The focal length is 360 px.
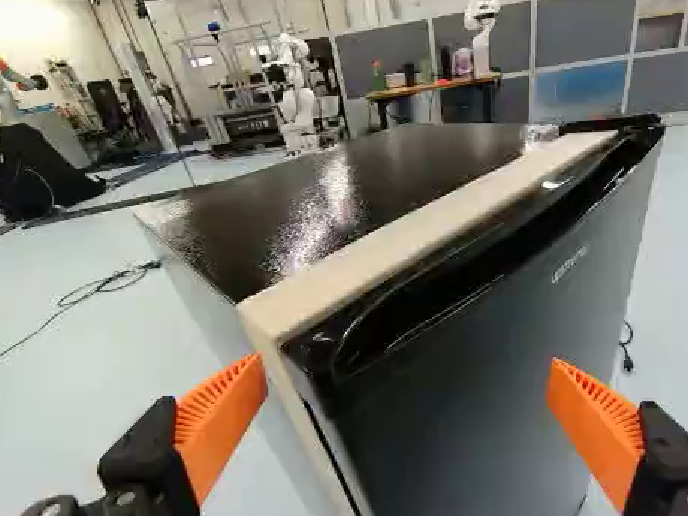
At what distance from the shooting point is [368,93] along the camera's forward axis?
330.7 cm

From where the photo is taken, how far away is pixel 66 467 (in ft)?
4.04

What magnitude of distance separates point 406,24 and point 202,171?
338.9cm

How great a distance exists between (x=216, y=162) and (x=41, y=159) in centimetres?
188.6

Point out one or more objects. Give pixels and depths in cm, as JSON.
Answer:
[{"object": "fridge door", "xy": [516, 346], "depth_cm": 26.1}]

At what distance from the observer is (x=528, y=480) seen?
37.6 cm

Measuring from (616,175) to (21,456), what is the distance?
6.050 ft

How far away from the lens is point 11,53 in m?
5.85

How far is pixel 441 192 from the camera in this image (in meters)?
0.32

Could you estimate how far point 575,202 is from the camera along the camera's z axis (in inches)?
11.19

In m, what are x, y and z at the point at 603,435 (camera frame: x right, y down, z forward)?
(0.095, 0.066, 0.112)

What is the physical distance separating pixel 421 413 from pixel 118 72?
8549mm

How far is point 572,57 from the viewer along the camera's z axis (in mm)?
2982

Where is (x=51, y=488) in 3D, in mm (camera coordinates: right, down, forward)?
(-870, 696, 1171)

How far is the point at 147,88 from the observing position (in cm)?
679.0

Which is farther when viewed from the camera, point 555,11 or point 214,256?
point 555,11

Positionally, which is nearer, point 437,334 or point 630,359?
point 437,334

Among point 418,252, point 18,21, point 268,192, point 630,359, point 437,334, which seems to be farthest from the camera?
point 18,21
